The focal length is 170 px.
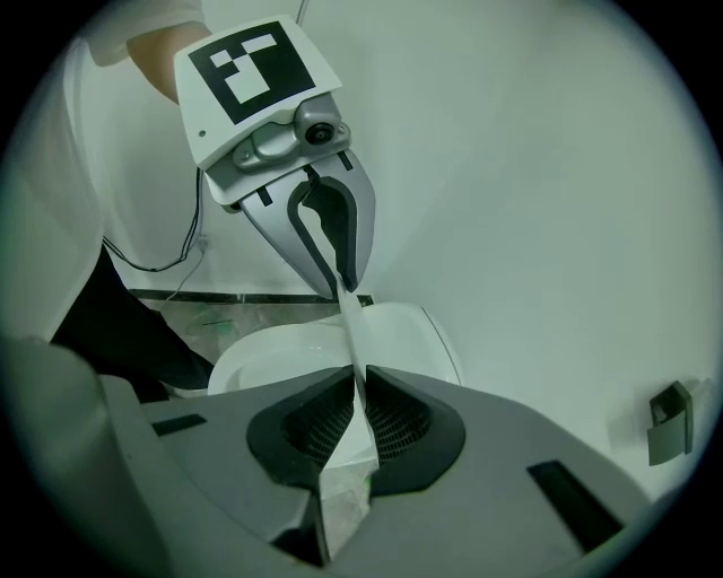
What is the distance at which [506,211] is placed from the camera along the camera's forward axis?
0.454 metres

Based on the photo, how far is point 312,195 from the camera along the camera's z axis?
5.59 inches

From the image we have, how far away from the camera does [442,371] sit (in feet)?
1.159

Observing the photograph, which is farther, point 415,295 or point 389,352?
point 415,295

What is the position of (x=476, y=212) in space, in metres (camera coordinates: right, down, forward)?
(0.440, -0.278, 0.557)

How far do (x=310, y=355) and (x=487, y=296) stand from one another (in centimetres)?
61.7

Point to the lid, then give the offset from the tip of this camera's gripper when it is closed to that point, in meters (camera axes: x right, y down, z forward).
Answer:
(296,352), offset (-0.178, 0.140, 0.342)

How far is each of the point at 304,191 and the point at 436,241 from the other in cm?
74.1

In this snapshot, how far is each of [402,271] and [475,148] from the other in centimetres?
68.5

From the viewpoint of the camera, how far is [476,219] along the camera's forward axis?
0.560 meters

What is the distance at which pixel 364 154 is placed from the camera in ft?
1.577

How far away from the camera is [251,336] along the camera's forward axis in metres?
0.410

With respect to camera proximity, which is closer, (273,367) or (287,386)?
(287,386)

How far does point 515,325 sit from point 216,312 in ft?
4.163

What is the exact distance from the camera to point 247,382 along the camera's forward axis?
382 mm

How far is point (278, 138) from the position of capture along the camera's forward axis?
0.074m

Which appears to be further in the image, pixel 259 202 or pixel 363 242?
pixel 363 242

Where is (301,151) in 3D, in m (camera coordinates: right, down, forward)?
(-0.038, -0.084, 0.088)
